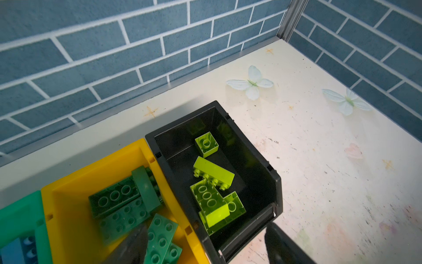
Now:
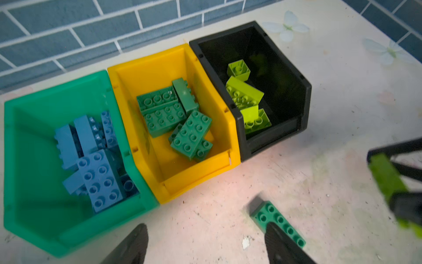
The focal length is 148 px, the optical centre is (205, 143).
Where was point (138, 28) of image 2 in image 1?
[96, 101]
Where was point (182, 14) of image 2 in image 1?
[144, 80]
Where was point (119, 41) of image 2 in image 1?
[73, 115]
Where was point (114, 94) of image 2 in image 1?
[47, 229]
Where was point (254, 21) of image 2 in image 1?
[215, 101]
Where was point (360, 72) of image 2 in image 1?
[325, 125]
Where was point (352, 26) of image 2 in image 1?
[310, 77]
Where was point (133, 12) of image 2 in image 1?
[87, 88]
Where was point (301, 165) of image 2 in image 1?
hidden
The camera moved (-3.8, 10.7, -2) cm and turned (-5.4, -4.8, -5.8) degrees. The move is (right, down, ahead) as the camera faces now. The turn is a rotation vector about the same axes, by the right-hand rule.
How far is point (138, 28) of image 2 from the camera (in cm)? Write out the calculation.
In image 1: (96, 101)
Lens distortion: small, but non-square pixels can throw off triangulation
Depth by eye ≈ 32.9 cm
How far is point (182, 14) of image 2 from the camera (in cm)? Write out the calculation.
In image 1: (144, 80)
Lens distortion: small, but non-square pixels can throw off triangulation
Depth by eye ≈ 34.9 cm
